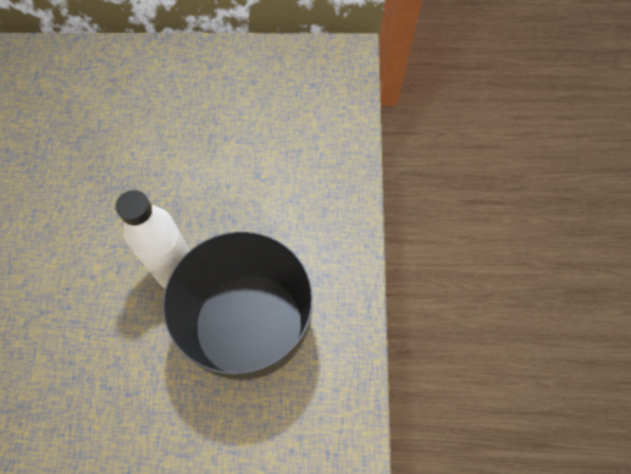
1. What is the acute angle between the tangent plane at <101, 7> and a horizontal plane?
90 degrees
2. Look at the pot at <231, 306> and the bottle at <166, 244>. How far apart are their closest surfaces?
1.4 cm
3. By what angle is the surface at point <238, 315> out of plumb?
90 degrees
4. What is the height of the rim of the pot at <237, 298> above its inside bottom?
8.9 cm
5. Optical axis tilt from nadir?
27 degrees
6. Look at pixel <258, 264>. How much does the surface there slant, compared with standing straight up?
13 degrees
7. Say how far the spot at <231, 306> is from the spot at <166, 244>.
11.8 cm
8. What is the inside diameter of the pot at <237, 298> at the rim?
14.3 cm
